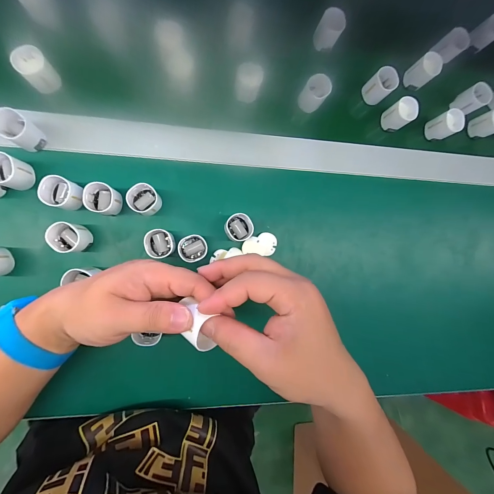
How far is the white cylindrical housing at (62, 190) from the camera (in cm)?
28.2
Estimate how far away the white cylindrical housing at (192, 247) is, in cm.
30.5
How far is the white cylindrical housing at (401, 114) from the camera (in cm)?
34.9
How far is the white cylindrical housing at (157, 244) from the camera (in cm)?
30.0
